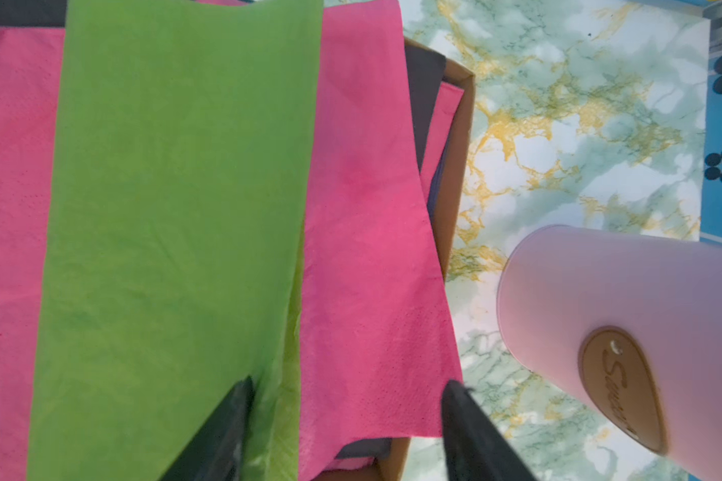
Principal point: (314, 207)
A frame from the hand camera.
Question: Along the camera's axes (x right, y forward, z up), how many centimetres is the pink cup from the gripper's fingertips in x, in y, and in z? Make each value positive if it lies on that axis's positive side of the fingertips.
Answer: (14.8, 4.3, 1.2)

